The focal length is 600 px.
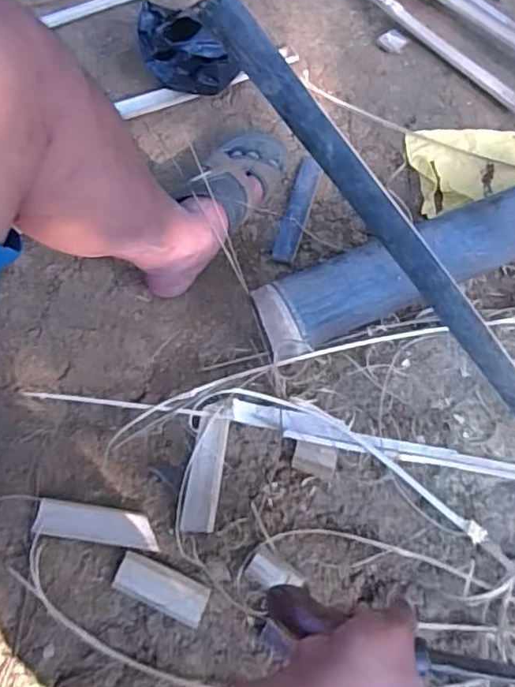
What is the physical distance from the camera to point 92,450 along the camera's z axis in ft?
2.534

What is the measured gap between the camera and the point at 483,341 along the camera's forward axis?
47.5 centimetres

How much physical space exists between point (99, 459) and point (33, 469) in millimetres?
76

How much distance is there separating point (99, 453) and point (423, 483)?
0.381 meters

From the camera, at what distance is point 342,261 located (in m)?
0.716

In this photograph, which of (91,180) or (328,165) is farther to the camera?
(91,180)

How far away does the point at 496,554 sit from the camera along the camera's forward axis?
694 millimetres

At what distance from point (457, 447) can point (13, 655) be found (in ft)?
1.689

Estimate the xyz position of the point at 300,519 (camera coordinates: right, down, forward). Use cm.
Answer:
(5.3, 17.9, 73.0)

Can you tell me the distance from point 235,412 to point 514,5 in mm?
822

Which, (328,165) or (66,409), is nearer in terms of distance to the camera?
(328,165)

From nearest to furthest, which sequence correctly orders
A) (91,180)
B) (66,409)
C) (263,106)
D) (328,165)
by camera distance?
(328,165), (91,180), (66,409), (263,106)

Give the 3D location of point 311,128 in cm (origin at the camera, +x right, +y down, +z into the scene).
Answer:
(3.8, -15.0, 37.9)

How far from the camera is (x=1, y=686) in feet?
2.312

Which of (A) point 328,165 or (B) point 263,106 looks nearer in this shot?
(A) point 328,165

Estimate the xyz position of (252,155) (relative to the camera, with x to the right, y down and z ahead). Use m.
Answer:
(-0.005, -0.279, 0.817)

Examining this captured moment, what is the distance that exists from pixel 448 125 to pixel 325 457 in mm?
523

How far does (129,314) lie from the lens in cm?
82.3

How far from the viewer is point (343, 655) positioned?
1.633 ft

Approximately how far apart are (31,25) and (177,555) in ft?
1.825

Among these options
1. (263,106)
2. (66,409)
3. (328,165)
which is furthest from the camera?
(263,106)

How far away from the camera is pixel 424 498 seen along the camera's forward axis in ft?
2.360

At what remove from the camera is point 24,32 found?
1.268ft
